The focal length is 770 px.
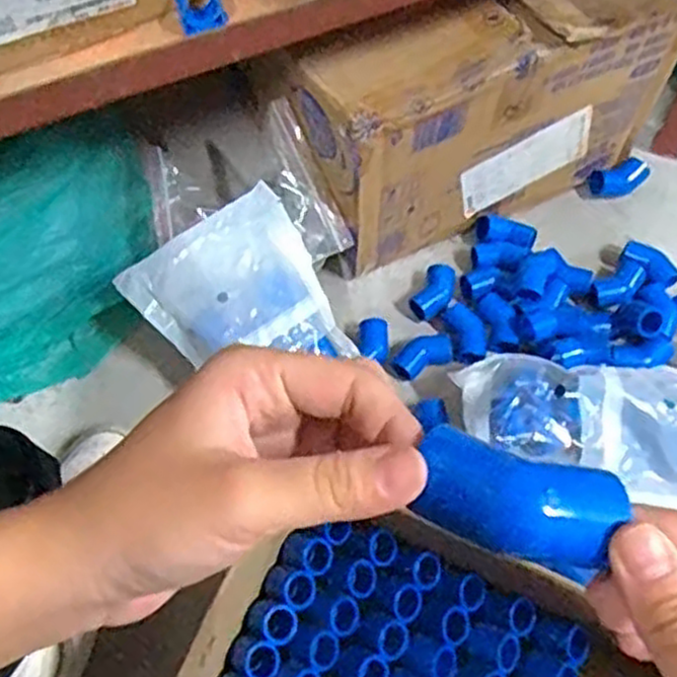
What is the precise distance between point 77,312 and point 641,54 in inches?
20.63

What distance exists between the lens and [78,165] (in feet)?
2.17

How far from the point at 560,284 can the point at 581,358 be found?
0.07 metres

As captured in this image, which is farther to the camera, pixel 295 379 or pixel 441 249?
pixel 441 249

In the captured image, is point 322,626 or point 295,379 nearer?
point 295,379

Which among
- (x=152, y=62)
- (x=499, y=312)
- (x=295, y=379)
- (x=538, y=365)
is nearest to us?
(x=295, y=379)

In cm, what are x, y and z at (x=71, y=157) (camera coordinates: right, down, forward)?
(-23.6, -16.0, 65.9)

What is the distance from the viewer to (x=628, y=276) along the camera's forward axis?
0.70 metres

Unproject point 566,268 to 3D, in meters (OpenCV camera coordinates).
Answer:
(0.205, -0.065, 0.705)

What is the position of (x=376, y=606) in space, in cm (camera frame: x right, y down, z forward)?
(2.6, 18.9, 56.7)

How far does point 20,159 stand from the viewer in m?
0.64

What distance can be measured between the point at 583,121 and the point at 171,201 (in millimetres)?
366

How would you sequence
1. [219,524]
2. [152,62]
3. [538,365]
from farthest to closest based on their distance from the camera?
[538,365] → [152,62] → [219,524]

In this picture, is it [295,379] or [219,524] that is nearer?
[219,524]

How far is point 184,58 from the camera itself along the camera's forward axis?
44.4 centimetres

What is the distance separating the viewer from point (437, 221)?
0.72 metres

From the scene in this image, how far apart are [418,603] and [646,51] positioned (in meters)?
0.46

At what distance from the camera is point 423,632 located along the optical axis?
1.845ft

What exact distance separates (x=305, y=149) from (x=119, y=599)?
1.575 feet

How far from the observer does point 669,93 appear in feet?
2.49

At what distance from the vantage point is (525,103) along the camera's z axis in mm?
608

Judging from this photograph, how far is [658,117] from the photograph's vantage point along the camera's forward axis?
0.78 meters

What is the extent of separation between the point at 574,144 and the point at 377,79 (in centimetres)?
22.8
